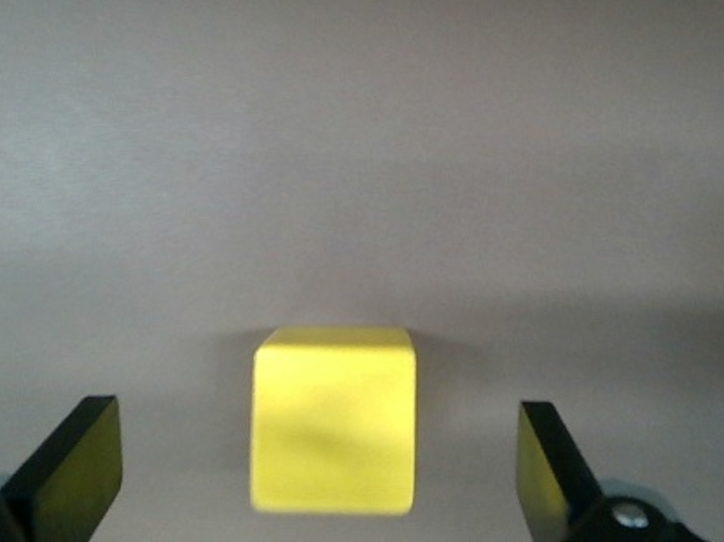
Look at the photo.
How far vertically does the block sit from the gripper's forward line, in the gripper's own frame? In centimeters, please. Down: 2.7 centimetres.
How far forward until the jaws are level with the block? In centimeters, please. Approx. 3.4 centimetres.
